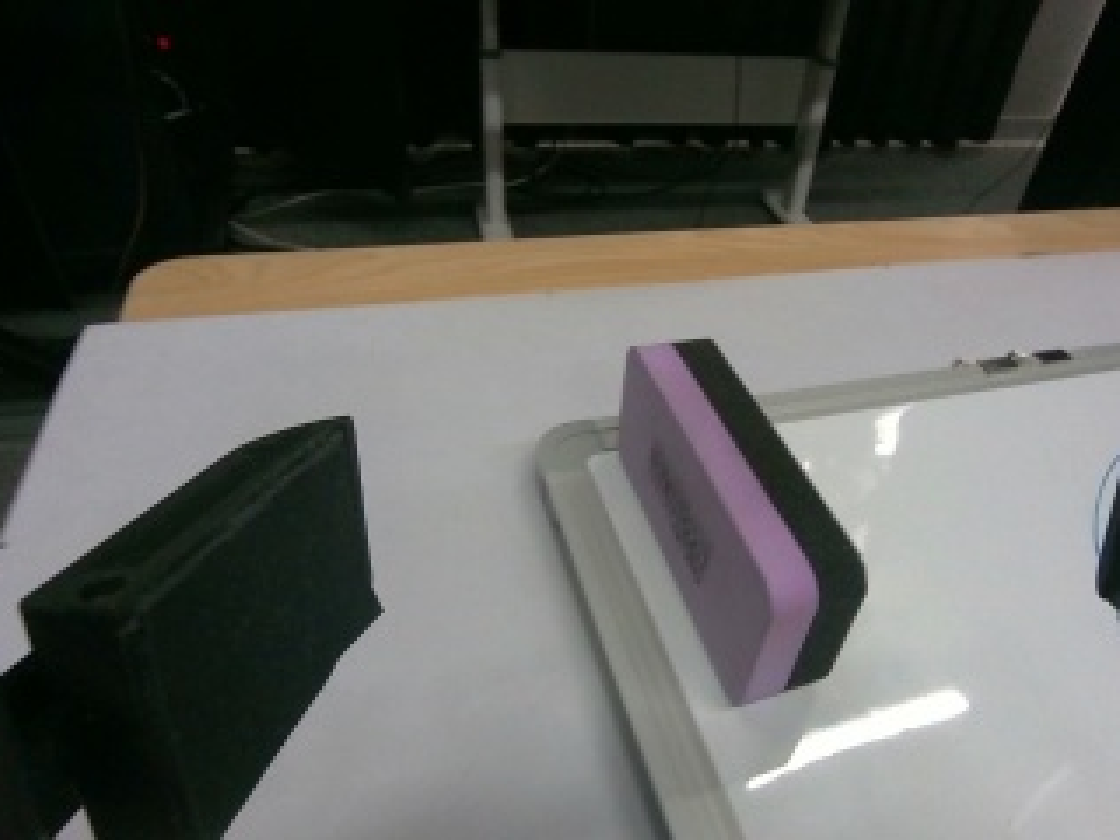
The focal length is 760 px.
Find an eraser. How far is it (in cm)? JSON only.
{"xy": [757, 547], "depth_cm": 18.4}
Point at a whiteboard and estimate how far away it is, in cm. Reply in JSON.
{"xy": [992, 726], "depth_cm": 21.1}
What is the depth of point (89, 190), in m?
1.16
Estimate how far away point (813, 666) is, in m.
0.20
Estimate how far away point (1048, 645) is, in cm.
23.5
